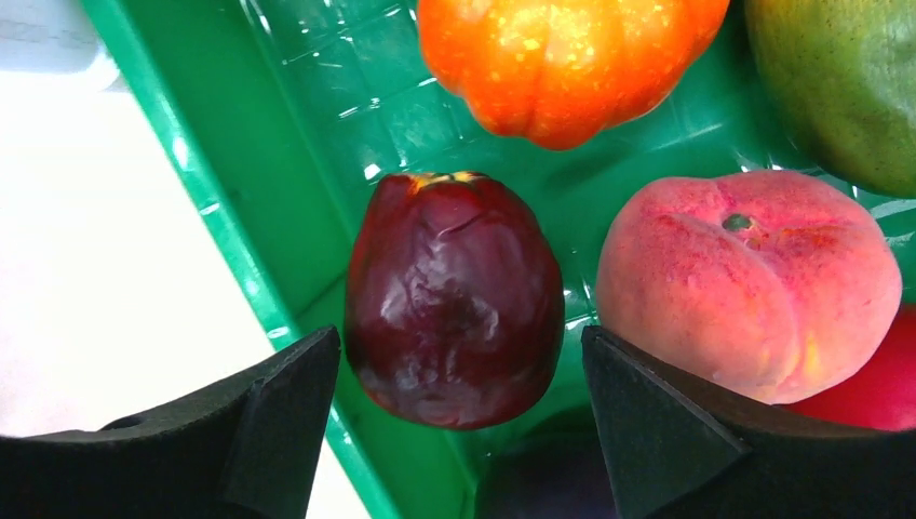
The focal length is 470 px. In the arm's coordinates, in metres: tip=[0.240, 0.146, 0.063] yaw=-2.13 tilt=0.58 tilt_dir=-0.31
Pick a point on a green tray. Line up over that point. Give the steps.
Green tray: pixel (297, 107)
Where the gripper would land: (460, 348)
Gap right in the image ≈ -0.070 m
Gap up in the image ≈ 0.076 m
Image right, in the arm's axes = (cos(yaw), sin(yaw)) = (cos(-2.13), sin(-2.13)) = (-0.531, -0.848)
Image up, in the arm's axes = (-sin(yaw), cos(yaw)) = (0.848, -0.531)
Move = gap right · image right + gap up · image up = -0.070 · (-0.531, -0.848) + 0.076 · (0.848, -0.531) = (0.102, 0.019) m
New position = tip + move = (0.240, 0.146) + (0.102, 0.019) = (0.342, 0.165) m
Length of the move = √(0.102² + 0.019²) = 0.104 m
Lined up before moving (within 0.02 m)? 0.104 ≥ 0.02, so no
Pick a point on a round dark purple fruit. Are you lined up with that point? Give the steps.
Round dark purple fruit: pixel (453, 314)
Where the gripper would land: (460, 348)
Gap right in the image ≈ 0.001 m
Gap up in the image ≈ 0.019 m
Image right, in the arm's axes = (cos(yaw), sin(yaw)) = (cos(-2.13), sin(-2.13)) = (-0.531, -0.848)
Image up, in the arm's axes = (-sin(yaw), cos(yaw)) = (0.848, -0.531)
Move = gap right · image right + gap up · image up = 0.001 · (-0.531, -0.848) + 0.019 · (0.848, -0.531) = (0.016, -0.011) m
New position = tip + move = (0.240, 0.146) + (0.016, -0.011) = (0.256, 0.135) m
Length of the move = √(0.016² + (-0.011)²) = 0.019 m
Lined up (within 0.02 m)? 0.019 < 0.02, so yes
